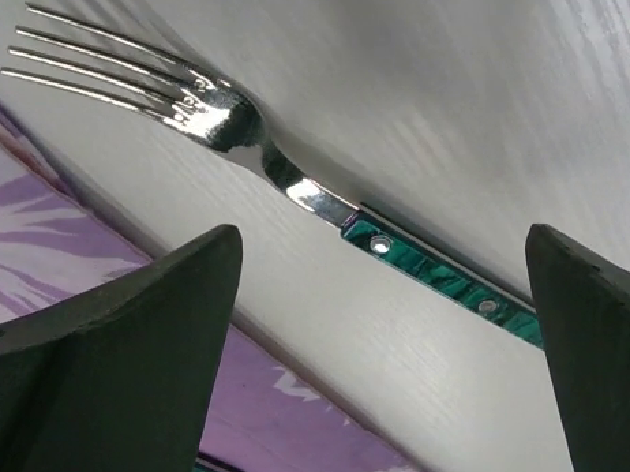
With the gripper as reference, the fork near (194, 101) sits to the left.
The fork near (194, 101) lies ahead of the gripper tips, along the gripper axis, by 3 cm.
